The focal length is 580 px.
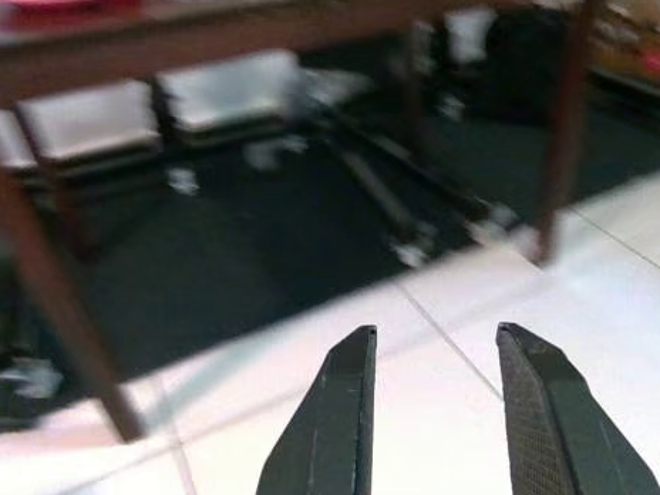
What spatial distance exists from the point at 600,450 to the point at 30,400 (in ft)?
3.920

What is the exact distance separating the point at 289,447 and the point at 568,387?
0.040 m

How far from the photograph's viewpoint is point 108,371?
0.918 m

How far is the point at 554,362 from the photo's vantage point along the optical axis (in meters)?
0.086

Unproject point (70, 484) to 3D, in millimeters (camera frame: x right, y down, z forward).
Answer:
(-424, 389, 964)

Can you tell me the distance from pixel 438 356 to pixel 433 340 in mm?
42

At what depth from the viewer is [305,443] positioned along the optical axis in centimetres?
7.4

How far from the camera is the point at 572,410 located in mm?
76

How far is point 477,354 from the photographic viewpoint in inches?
42.65

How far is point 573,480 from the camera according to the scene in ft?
0.220

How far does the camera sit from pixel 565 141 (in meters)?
1.080

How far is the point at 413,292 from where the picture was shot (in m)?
1.232

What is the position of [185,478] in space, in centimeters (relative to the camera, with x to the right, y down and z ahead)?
(-23.3, 37.5, 94.0)

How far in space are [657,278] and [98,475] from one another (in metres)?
1.155

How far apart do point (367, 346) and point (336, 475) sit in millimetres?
34

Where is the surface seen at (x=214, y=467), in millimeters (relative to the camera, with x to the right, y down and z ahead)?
(-189, 362, 951)

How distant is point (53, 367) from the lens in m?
1.117

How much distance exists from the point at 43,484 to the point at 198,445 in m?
0.254
